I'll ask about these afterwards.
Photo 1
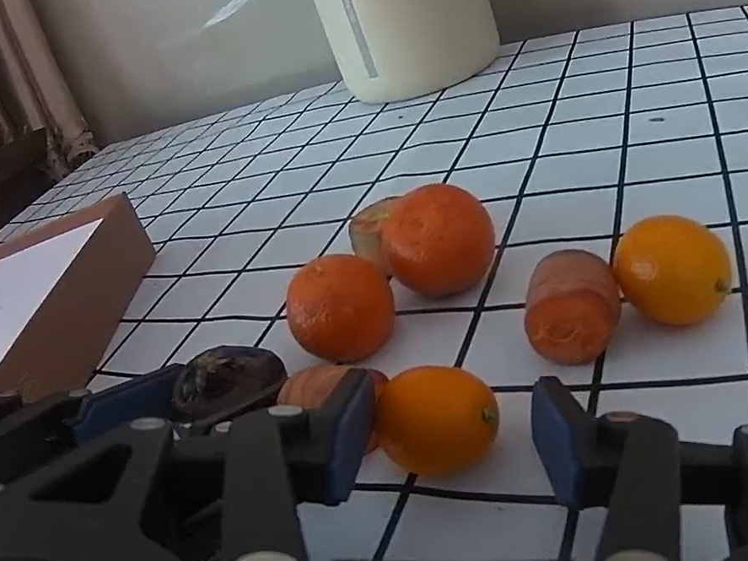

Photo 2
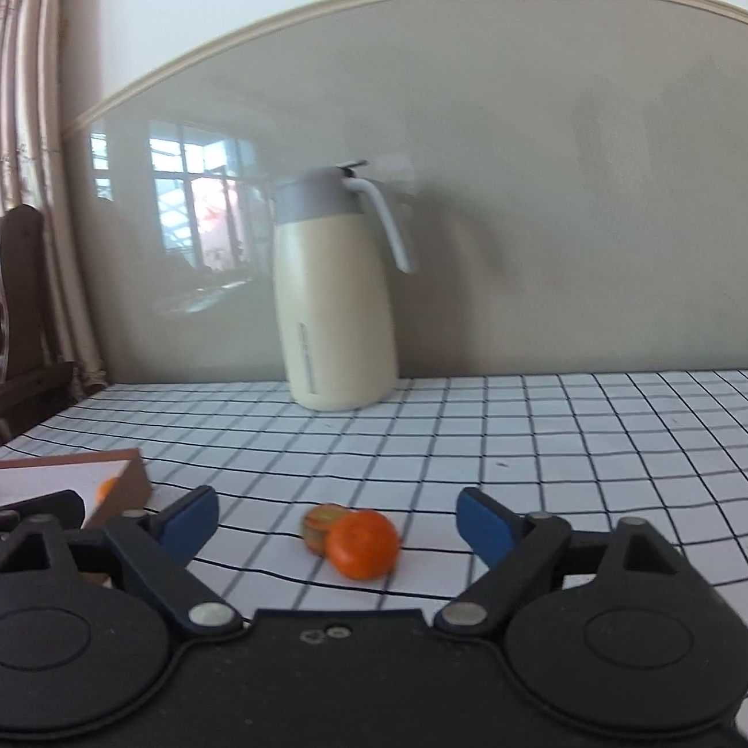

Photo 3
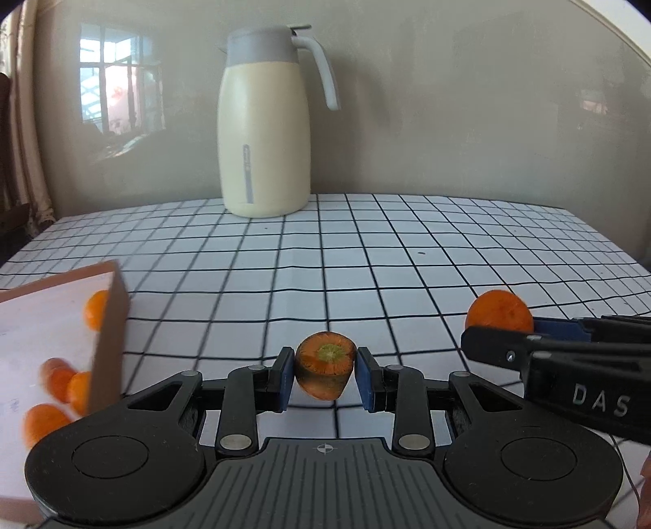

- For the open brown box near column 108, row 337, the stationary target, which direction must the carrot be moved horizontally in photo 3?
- Left
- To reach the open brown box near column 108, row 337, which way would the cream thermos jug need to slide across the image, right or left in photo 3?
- Left
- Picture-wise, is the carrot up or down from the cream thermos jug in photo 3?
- Down
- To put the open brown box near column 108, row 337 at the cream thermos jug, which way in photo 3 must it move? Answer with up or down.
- Up
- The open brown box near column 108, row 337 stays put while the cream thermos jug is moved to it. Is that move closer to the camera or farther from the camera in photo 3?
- Closer
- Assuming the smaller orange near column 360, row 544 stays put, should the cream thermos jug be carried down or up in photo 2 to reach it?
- Down
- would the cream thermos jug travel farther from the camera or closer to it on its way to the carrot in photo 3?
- Closer
